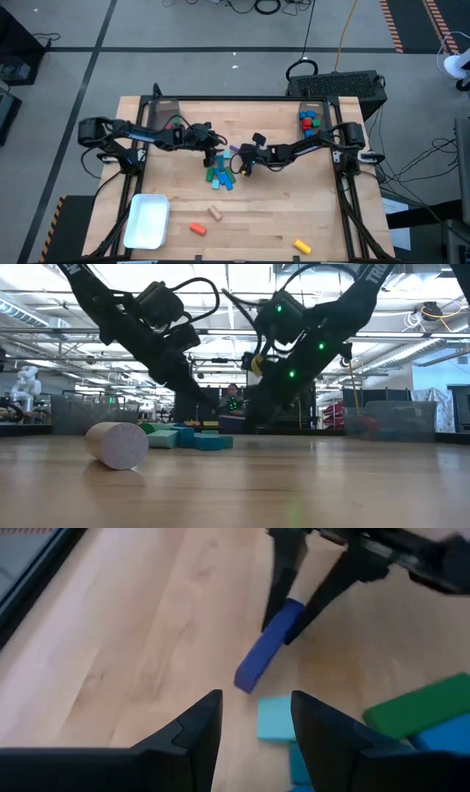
Q1. Sideways move to line up with the light blue cube @ (x=275, y=727), please.
A1. 0.6 inches to the right.

Q2. Along the approach axis only, how far from the fingertips to the light blue cube @ (x=275, y=727)?
A. 1.4 inches B. 2.3 inches
A2. A

Q3. How much up-down offset separates the light blue cube @ (x=275, y=727) from the TCP's approach line in the tool frame?
A. 1.5 inches down B. 1.5 inches up
A3. A

